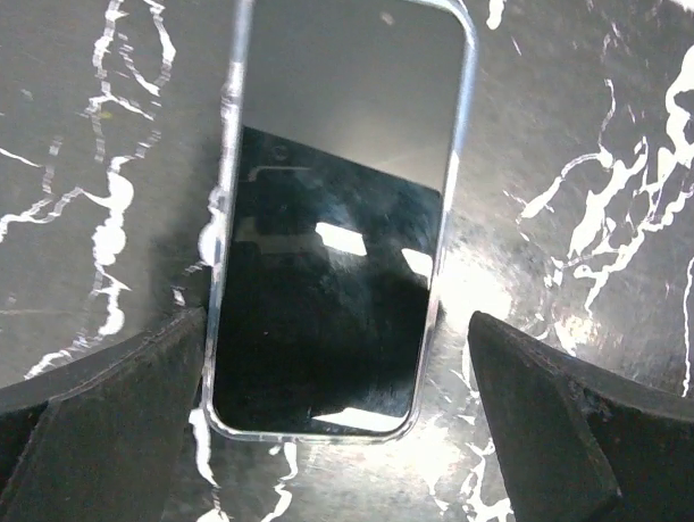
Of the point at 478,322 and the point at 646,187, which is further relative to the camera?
the point at 646,187

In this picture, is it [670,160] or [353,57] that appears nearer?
[353,57]

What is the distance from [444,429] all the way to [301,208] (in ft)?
0.324

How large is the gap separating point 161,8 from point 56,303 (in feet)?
0.323

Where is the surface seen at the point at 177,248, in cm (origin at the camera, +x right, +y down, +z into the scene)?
(-5.5, -0.4, 14.5)

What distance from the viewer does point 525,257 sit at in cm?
16.5

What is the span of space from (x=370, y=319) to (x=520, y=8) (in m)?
0.119

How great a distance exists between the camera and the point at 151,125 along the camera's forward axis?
139 millimetres

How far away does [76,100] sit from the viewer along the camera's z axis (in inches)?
5.32

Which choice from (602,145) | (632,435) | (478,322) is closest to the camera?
(632,435)

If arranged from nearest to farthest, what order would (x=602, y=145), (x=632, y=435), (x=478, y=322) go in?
(x=632, y=435), (x=478, y=322), (x=602, y=145)

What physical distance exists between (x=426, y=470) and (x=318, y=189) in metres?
0.114

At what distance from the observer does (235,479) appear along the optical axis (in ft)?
0.517

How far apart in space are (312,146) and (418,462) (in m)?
0.123

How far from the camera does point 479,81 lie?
154 millimetres

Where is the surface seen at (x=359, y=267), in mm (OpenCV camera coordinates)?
(4, 2, 153)

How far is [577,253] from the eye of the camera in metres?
0.169

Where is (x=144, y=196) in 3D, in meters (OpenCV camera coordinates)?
(-0.065, -0.021, 0.142)

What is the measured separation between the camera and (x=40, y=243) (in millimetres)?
138

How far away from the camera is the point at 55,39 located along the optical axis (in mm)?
132

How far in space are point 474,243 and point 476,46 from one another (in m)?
0.068

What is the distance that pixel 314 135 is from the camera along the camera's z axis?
147 millimetres

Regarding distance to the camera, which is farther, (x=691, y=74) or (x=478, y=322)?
(x=691, y=74)
